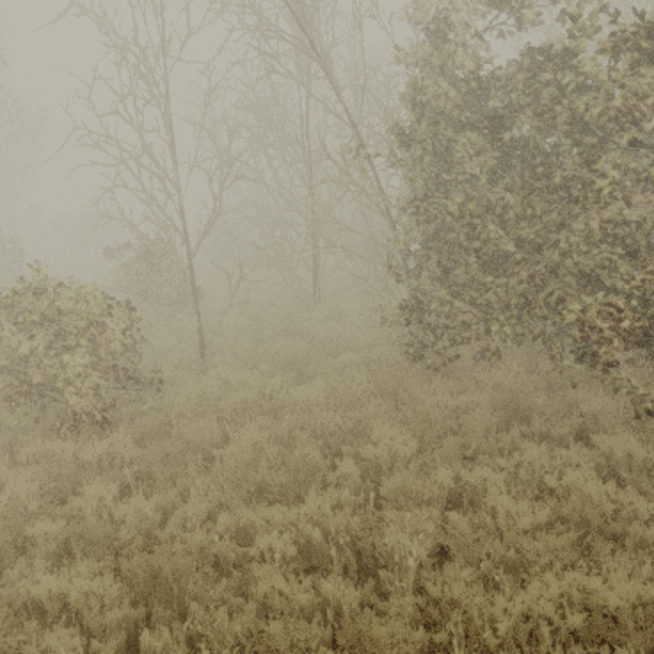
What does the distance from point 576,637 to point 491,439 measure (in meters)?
2.96

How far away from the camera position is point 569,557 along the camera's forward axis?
547cm

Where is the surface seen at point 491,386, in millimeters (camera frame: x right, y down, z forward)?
(2521, 861, 9765)

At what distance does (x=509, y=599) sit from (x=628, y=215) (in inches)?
202

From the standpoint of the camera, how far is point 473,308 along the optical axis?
888 cm

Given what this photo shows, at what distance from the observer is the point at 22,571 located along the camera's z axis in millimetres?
5777

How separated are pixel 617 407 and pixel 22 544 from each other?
8.03 meters

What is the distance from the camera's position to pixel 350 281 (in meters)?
19.0

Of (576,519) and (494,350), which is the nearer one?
(576,519)

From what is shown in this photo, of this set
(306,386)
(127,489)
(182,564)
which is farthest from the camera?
(306,386)

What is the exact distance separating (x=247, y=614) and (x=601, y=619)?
269 centimetres

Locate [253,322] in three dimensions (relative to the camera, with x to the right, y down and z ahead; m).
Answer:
(-1.96, -0.17, 14.65)

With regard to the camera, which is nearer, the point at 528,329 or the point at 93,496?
the point at 93,496

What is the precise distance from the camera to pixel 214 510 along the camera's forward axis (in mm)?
6794

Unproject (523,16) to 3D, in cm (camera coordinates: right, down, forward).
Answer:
(262, -421, 762)

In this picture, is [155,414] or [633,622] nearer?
[633,622]

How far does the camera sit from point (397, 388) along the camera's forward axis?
993 centimetres

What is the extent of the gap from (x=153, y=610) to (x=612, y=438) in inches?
214

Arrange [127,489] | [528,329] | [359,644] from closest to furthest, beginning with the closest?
[359,644] → [127,489] → [528,329]

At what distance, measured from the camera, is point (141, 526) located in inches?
249

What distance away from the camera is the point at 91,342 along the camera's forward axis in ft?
29.3

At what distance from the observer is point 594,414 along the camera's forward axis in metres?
9.15

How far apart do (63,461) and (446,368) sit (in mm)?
6572
